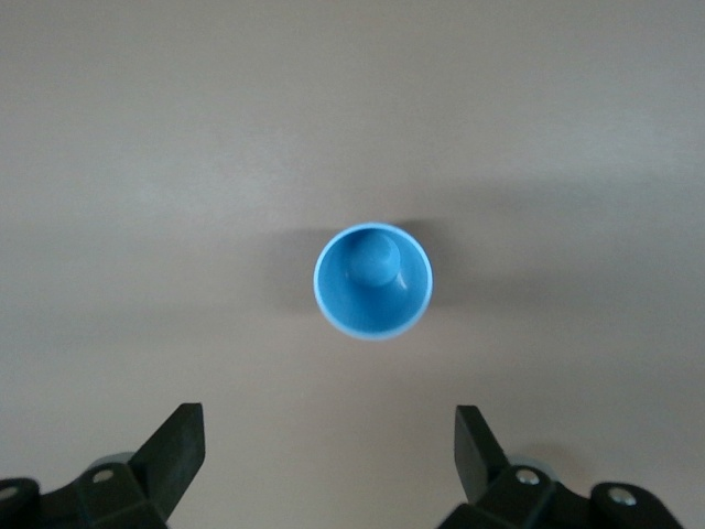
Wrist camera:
**In this picture, how far from the camera is pixel [462, 384]?**
0.42 meters

**In this picture, how far from the camera is pixel [31, 204]?**
0.40 meters

**In this picture, how far from the camera is pixel [391, 283]?**
0.40 meters

